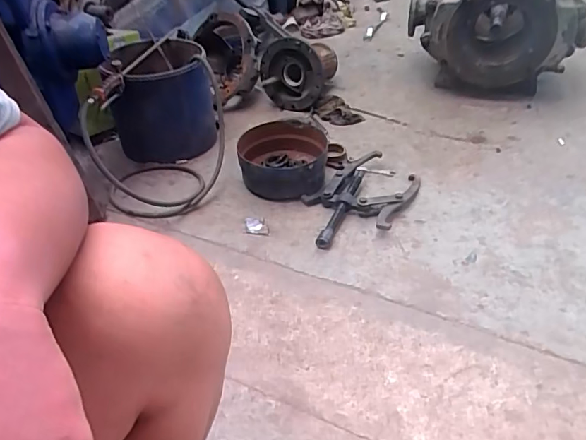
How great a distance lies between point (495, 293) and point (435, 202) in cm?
33.4

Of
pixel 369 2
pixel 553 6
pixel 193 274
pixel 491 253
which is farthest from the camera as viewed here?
pixel 369 2

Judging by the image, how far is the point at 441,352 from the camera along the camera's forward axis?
92.2 cm

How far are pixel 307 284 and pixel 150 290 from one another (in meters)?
0.783

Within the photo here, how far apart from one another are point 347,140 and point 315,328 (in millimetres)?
771

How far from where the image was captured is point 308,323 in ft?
3.250

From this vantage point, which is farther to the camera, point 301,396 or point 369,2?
point 369,2

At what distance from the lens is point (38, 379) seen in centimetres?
18.2

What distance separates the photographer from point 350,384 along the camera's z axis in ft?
2.884

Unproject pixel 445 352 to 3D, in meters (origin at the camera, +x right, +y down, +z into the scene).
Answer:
(0.303, 0.263, 0.923)

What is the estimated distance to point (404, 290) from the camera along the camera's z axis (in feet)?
3.465

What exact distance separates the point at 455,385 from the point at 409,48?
156.2 cm

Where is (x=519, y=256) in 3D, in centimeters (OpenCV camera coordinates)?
(54.6, 8.8, 112.3)

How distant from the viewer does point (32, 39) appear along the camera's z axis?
1.135m

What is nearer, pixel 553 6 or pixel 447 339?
pixel 447 339

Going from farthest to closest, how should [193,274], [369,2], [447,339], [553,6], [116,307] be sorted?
[369,2]
[553,6]
[447,339]
[193,274]
[116,307]

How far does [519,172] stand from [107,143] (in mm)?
1373

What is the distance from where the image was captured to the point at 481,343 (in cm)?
94.0

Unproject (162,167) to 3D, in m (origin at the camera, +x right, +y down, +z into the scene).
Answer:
(-0.420, -0.169, 1.503)

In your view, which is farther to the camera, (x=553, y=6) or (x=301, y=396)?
(x=553, y=6)

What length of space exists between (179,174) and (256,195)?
0.289 metres

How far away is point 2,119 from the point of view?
31.4 centimetres

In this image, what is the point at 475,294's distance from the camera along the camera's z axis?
103.7 centimetres
